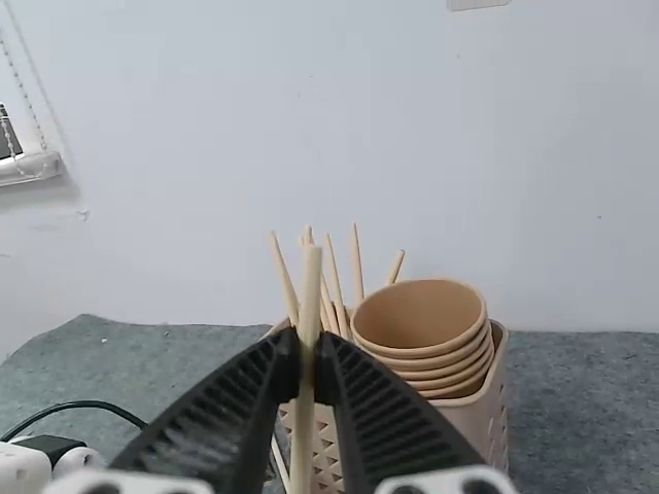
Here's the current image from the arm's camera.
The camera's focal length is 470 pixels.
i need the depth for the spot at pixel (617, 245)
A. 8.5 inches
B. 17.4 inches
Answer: B
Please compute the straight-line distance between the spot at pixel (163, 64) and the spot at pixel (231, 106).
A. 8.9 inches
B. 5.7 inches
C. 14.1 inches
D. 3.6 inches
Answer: D
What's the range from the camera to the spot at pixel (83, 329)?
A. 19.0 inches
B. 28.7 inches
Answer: B
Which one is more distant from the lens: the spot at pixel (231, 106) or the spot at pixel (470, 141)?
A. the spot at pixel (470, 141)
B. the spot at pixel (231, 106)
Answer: B
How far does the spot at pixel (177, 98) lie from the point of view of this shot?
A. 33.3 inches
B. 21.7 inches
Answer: B
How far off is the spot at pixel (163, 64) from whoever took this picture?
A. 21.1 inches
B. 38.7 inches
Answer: A
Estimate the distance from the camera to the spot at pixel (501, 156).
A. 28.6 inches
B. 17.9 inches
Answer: B
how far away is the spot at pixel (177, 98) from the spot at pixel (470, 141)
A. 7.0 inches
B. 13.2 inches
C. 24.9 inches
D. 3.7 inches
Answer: B
